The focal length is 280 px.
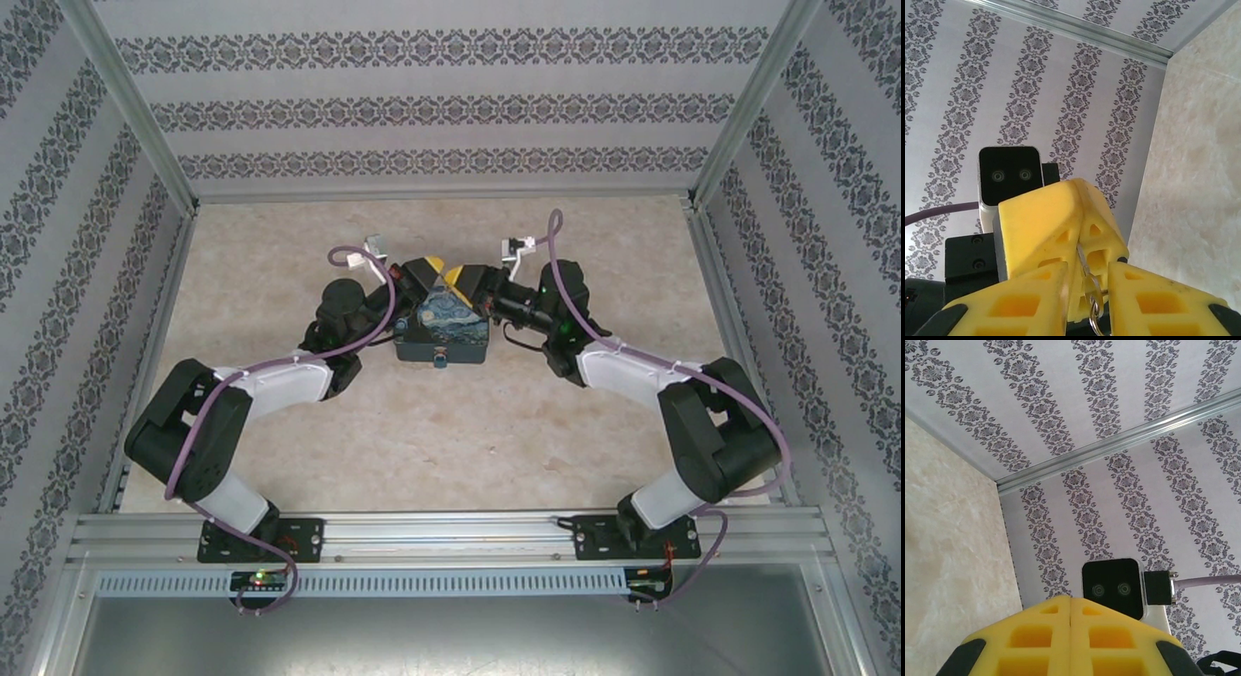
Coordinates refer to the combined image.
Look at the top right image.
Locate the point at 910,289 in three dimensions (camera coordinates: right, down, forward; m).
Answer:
(-0.116, 0.087, 0.200)

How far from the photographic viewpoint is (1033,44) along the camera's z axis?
0.715m

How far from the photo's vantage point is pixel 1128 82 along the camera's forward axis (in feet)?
2.452

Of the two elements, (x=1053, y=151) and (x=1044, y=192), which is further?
(x=1053, y=151)

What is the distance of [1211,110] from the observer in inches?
17.87

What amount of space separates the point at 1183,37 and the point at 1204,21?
3.07 inches

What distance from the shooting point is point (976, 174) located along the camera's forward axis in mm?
688

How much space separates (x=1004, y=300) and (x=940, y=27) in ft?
2.562

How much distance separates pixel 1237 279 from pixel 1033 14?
711 millimetres

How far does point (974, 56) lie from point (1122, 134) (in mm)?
424

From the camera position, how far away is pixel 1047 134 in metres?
0.715

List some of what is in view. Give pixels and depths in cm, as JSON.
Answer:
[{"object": "small silver key", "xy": [1090, 280], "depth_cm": 10.8}]

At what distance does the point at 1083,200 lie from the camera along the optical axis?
9.7 centimetres

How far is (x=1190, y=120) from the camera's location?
0.518 meters

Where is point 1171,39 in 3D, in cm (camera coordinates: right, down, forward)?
(24.8, -32.4, 68.1)

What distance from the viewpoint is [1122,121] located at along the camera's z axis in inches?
29.26

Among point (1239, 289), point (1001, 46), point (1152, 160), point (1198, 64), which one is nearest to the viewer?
point (1239, 289)

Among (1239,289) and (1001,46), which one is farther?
(1001,46)
